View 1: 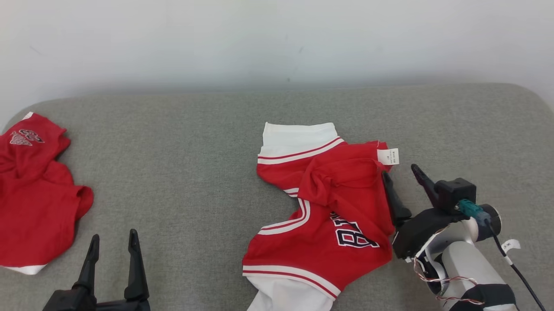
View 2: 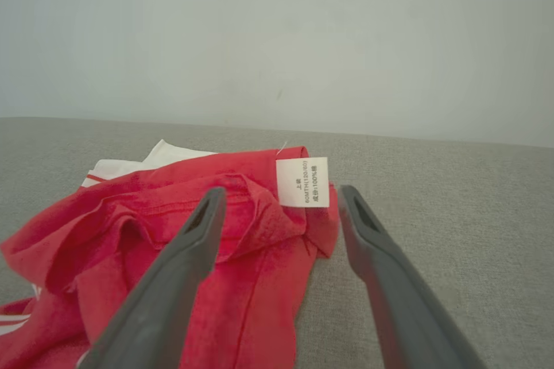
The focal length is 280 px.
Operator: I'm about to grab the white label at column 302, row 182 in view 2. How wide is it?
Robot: 3 centimetres
